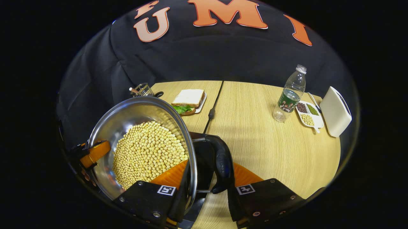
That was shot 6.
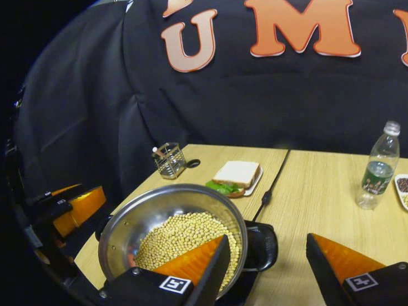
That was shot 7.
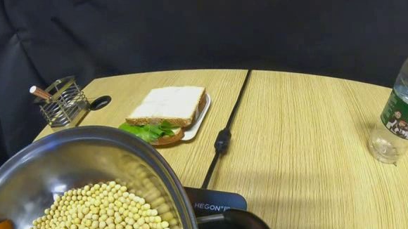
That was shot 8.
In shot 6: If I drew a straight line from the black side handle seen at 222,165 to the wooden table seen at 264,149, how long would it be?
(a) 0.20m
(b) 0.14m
(a)

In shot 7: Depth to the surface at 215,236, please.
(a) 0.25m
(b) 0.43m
(a)

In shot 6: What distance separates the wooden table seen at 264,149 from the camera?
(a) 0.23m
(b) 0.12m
(a)

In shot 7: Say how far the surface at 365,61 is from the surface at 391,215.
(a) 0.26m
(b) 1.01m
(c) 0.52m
(c)

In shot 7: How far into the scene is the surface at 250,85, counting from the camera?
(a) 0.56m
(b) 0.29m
(a)

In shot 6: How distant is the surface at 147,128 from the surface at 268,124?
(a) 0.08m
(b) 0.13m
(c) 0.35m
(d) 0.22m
(c)

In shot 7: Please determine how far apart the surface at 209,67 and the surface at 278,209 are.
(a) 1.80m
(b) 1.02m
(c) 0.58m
(c)

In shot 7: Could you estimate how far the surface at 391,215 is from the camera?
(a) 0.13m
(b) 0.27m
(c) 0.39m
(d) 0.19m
(d)

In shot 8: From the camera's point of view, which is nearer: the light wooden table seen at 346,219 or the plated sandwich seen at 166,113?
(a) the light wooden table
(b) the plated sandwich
(a)

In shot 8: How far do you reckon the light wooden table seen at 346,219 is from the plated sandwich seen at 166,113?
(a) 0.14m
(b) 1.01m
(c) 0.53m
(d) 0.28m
(d)

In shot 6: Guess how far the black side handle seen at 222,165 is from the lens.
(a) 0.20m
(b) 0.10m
(b)

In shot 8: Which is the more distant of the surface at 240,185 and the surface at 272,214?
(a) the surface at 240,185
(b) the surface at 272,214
(a)

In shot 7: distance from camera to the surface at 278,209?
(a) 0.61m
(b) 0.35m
(b)

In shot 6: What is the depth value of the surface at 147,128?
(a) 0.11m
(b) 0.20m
(b)

